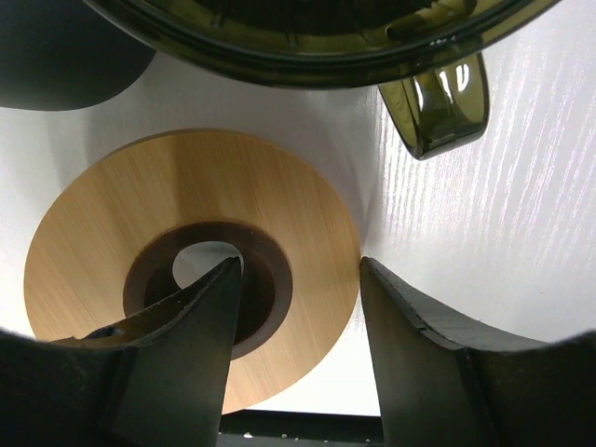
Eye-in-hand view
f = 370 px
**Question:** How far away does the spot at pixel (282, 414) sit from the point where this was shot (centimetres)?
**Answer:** 20.4 centimetres or so.

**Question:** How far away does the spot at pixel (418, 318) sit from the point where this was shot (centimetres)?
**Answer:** 8.6 centimetres or so.

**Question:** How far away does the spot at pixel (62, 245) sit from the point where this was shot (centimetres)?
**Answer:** 12.6 centimetres or so.

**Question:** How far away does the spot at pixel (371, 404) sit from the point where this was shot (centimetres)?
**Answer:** 19.7 centimetres or so.

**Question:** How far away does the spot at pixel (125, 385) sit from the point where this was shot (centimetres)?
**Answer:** 5.5 centimetres or so.

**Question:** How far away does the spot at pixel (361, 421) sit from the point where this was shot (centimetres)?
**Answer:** 20.4 centimetres or so.

